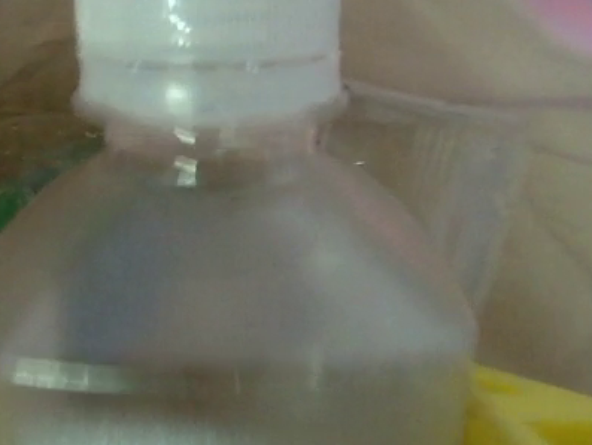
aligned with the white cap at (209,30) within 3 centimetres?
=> no
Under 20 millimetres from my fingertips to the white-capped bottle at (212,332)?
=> no
